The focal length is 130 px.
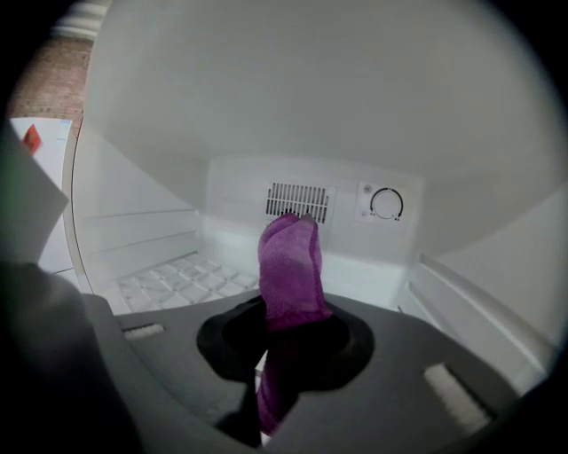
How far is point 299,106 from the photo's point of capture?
2.79 inches

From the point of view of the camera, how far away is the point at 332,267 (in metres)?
0.167

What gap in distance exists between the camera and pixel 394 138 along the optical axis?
0.075m

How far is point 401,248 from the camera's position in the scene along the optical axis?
136mm

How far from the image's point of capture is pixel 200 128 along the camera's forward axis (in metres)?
0.102

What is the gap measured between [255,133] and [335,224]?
135mm

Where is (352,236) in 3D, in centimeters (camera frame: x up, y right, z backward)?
(-1.5, 8.0, -15.4)

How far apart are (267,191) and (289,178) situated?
0.117 feet

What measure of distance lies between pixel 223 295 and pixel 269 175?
6.36 inches

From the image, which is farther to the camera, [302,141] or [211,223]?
[211,223]

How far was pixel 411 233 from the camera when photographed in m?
0.130

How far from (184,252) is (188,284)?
0.310 feet

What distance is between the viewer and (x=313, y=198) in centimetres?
16.4

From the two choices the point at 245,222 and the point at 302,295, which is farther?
the point at 245,222

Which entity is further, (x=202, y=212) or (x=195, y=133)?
(x=202, y=212)

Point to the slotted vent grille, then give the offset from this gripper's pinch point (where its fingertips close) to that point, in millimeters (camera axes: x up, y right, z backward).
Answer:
(300, 200), offset (83, 23, -64)

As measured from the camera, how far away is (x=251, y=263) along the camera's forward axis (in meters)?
0.206

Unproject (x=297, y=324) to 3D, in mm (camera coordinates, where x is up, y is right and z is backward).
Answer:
(-61, 6, -71)

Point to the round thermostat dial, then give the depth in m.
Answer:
(386,204), 0.137 m

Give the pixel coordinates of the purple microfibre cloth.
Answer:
[289,267]
